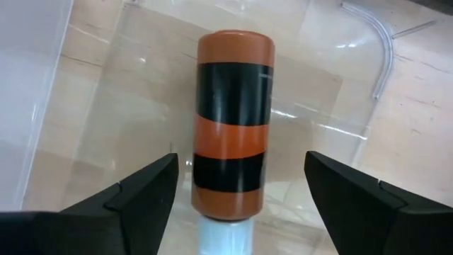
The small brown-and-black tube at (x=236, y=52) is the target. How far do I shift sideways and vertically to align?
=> Move 6 millimetres to the left and 51 millimetres up to align with the small brown-and-black tube.
